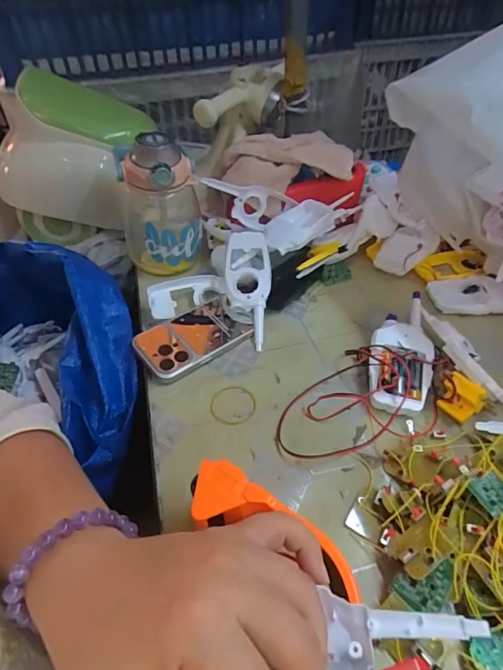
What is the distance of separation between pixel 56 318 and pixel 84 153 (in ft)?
0.88

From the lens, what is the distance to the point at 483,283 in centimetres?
53.7

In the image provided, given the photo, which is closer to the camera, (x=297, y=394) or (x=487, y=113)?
(x=487, y=113)

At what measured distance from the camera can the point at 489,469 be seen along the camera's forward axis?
336 millimetres

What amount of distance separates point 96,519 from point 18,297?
0.51m

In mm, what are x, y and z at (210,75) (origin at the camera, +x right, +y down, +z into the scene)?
(-92, -574, 910)

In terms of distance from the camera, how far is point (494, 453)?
0.34 metres

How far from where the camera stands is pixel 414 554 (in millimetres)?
296

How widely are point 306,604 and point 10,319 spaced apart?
651 mm

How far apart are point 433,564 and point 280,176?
0.50 m

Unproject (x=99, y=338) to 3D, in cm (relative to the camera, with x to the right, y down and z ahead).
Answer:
(-17.7, 0.4, 47.8)

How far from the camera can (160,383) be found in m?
0.45

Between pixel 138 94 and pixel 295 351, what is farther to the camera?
pixel 138 94

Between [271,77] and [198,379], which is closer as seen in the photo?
[198,379]

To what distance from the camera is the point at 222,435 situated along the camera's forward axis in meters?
0.41

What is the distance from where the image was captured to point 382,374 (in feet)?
1.37

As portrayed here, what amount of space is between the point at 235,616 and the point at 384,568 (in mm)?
210

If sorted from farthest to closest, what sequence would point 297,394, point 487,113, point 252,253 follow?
point 252,253
point 297,394
point 487,113

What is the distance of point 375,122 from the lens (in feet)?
3.81

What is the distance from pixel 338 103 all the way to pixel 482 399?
865mm

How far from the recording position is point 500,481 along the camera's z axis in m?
0.33

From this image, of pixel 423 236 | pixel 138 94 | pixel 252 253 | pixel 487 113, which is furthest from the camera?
pixel 138 94

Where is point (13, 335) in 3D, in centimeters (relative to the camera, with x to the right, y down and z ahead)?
(-38.4, 0.1, 66.5)
